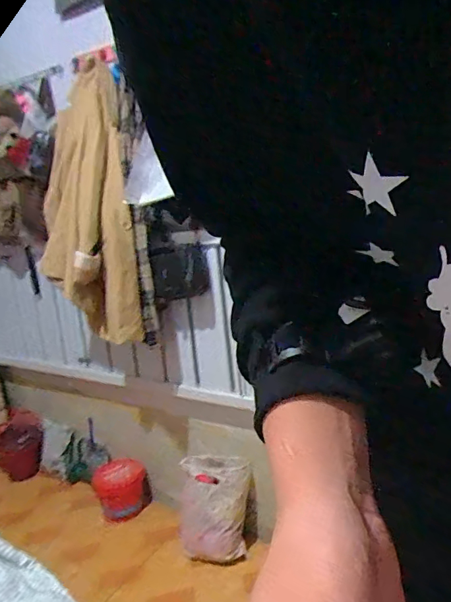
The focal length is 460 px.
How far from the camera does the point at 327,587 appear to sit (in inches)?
7.79

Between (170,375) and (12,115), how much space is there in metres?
0.988

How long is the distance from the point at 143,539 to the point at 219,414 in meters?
0.559

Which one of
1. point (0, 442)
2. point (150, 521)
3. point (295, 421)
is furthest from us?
point (0, 442)

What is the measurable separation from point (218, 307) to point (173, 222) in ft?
0.916

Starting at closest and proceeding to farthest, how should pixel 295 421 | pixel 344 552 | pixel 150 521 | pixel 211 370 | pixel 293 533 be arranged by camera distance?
pixel 344 552 → pixel 293 533 → pixel 295 421 → pixel 211 370 → pixel 150 521

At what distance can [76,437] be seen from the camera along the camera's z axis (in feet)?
7.190

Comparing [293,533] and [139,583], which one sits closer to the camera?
[293,533]

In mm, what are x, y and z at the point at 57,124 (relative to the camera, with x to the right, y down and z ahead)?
(-507, -533, 1396)

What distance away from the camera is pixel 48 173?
1340 millimetres

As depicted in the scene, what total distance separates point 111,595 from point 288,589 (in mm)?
1535

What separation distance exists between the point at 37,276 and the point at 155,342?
0.658 m

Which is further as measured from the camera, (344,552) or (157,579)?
(157,579)

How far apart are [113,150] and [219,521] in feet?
3.892

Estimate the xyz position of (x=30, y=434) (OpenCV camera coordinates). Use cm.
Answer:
(-100.2, 68.4, 237.7)

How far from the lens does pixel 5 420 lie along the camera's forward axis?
234.4cm

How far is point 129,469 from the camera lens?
1941mm

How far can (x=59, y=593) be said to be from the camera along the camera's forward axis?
0.669 m

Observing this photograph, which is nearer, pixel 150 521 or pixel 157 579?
pixel 157 579

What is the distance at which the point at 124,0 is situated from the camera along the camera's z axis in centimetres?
29.9

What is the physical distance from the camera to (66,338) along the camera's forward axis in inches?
75.00

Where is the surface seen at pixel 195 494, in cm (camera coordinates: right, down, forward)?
(-9.9, 64.1, 153.1)

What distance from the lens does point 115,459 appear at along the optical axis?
6.569 ft
